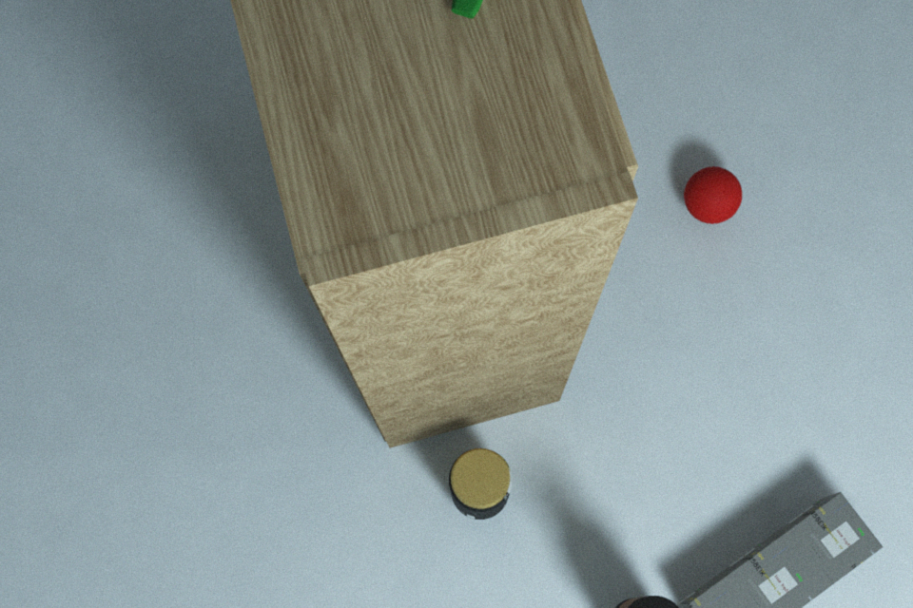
1. Estimate depth: the ball @ <712, 195>. Roughly is fine.
132 cm.
2. From this vantage point, how far off is the box @ <793, 560>? Roughly is fine.
121 cm.
3. Of the two, the surface at <363, 54> and the jar @ <480, 484>, which is closest to the camera?
The surface at <363, 54>.
4. Let me know the depth of the surface at <416, 485>. Roughly is fine.
130 cm.
5. Work out how far the box @ <793, 560> is from the surface at <362, 15>. Roughly is fine.
78 cm.
6. What depth would a depth sensor at the camera report for the surface at <731, 212>? Roughly is fine.
133 cm.
